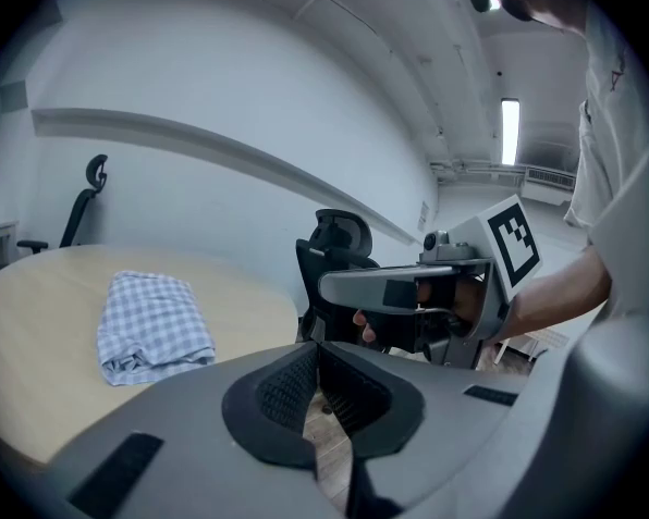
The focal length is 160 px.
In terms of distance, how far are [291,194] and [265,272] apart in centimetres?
73.2

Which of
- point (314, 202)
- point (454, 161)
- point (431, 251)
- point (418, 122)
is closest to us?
point (431, 251)

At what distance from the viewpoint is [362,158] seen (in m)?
1.617

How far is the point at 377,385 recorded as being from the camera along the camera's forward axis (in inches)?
2.33

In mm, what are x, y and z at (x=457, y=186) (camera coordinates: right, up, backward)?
(3034, 1654, -3028)

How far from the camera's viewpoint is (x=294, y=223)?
4.823 ft

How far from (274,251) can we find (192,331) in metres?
1.256

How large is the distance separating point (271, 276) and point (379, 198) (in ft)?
5.143

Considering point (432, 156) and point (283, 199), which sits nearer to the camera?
point (283, 199)

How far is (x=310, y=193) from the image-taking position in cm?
149.6

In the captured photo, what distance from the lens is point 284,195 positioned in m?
1.345

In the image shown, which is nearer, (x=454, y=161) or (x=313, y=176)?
(x=313, y=176)

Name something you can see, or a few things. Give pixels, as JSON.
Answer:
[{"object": "pants", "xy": [154, 323]}]

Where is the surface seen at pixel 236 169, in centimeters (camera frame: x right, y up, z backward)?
(-64.6, 68.1, -105.0)

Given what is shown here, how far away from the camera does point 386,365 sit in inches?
2.82

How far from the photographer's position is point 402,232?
2.612 meters

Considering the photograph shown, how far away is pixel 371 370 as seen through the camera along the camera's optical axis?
0.225 ft

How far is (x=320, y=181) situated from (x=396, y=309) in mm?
1492
